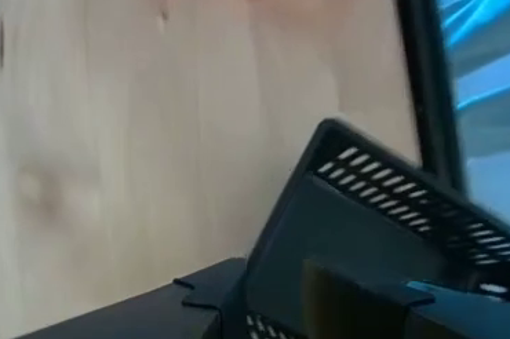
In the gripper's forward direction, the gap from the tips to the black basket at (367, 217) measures 154 millimeters.
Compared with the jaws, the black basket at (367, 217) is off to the right.
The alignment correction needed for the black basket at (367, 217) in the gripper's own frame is 73 millimeters to the right and 44 millimeters down.
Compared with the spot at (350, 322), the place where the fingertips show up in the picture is higher.
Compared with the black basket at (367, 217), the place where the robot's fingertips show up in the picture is lower.
